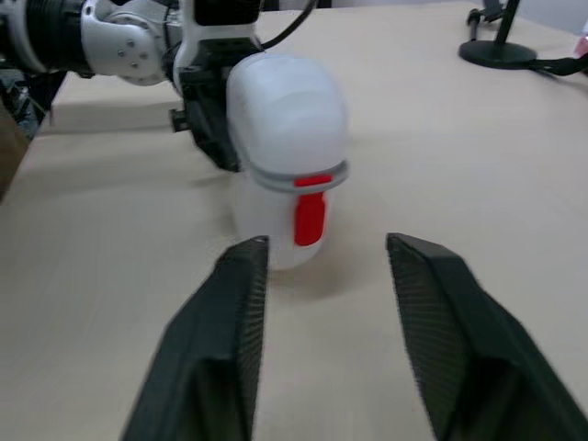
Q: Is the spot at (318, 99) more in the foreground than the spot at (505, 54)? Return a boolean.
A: true
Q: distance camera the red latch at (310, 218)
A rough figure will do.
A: Approximately 7 inches.
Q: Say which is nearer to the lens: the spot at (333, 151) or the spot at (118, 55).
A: The spot at (333, 151) is closer.
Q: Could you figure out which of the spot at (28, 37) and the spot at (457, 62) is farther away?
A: The spot at (457, 62) is further.
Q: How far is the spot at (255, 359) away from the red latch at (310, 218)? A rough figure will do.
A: About 4 inches, straight-line.
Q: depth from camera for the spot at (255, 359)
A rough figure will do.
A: About 3 inches.
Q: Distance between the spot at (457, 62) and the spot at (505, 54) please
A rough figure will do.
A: Approximately 2 inches.
